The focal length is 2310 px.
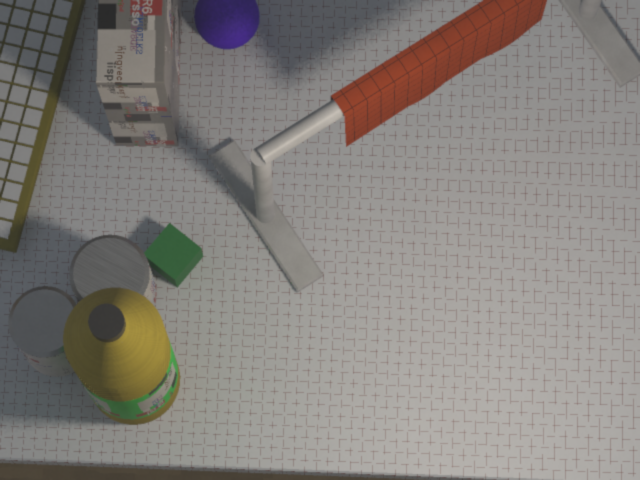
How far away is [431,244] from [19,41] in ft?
1.48

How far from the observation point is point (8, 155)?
7.348 ft

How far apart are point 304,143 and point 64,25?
10.34 inches

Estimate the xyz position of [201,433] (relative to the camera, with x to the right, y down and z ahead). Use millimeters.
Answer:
(-113, 184, 2200)

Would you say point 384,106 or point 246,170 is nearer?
point 384,106

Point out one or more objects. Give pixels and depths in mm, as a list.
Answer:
- bottle (122, 355): 1943 mm
- block (173, 255): 2196 mm

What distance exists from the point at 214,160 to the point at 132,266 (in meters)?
0.17

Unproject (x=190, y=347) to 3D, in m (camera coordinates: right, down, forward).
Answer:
(-0.124, 0.103, 2.218)

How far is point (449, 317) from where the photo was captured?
2.23m

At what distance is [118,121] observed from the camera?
2.17 meters

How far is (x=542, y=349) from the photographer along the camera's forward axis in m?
2.22

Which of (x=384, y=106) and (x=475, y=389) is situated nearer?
(x=384, y=106)

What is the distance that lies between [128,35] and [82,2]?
243 mm

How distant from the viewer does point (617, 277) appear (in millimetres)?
2234

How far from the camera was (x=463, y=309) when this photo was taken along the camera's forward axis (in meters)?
2.23

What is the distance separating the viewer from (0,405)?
220.5cm

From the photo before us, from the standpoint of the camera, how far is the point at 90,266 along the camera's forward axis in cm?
212.2
